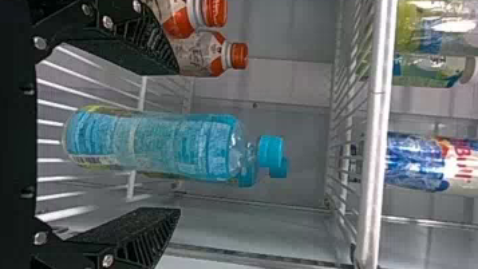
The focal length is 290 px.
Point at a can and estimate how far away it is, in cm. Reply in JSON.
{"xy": [461, 165], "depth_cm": 24.0}
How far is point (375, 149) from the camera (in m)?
0.207
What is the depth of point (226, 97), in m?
0.563
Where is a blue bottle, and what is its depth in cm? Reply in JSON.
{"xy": [173, 145], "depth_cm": 25.6}
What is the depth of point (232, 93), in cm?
56.2
